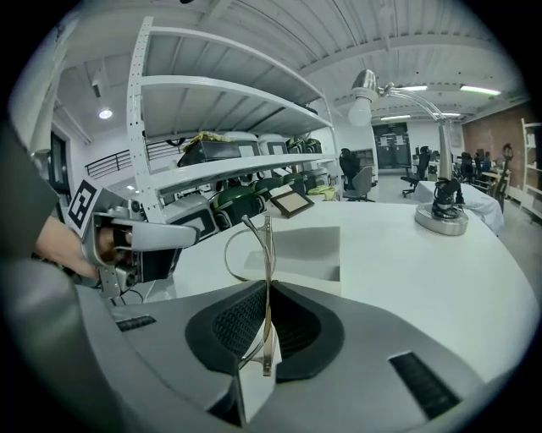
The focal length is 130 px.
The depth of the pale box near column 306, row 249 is 22 centimeters.
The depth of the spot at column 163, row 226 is 12 centimeters.
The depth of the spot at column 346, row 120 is 334 centimeters.
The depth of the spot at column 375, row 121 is 297 centimeters.
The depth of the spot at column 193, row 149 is 48 centimeters.
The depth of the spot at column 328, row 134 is 368 centimeters.
